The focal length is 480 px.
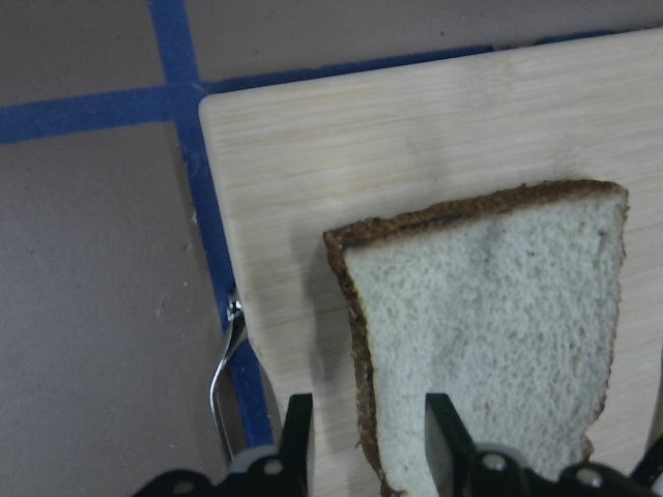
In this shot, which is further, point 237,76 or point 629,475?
point 629,475

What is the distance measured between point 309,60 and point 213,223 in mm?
61

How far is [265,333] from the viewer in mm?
165

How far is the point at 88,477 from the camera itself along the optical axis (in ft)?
0.570

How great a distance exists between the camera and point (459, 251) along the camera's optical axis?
0.520ft

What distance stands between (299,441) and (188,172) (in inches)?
3.47

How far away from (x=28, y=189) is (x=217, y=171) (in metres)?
0.055

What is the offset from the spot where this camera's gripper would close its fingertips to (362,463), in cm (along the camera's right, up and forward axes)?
(-0.1, -2.7, 3.0)

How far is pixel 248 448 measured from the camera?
186 mm

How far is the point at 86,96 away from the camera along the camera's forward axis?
140 millimetres

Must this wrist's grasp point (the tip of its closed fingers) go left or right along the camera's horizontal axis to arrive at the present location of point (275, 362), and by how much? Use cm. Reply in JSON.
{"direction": "left", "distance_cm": 3.2}

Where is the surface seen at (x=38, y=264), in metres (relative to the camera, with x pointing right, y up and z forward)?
(-0.091, -0.005, 0.149)

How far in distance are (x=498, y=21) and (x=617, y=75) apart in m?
0.048

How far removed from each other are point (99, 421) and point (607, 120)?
0.212m

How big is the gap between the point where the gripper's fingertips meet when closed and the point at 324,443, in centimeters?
3.2

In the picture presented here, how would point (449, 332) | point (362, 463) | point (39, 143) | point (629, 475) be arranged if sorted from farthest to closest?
point (629, 475), point (362, 463), point (449, 332), point (39, 143)

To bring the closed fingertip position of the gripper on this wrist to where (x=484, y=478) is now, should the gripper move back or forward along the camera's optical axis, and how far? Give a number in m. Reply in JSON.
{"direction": "back", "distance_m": 0.054}

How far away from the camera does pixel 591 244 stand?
174mm

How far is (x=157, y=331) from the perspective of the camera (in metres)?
0.165

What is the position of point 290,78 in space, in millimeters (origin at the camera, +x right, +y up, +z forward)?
(-14, 54, 154)

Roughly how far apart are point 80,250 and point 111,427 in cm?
6.6

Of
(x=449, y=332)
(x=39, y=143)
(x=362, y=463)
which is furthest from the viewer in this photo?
(x=362, y=463)

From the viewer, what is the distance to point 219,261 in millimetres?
165

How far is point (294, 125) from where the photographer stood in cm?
14.8

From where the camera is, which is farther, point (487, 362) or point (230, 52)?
point (487, 362)

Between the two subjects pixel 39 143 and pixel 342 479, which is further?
pixel 342 479

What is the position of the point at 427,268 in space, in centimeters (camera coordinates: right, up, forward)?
(3.0, -0.7, 15.6)
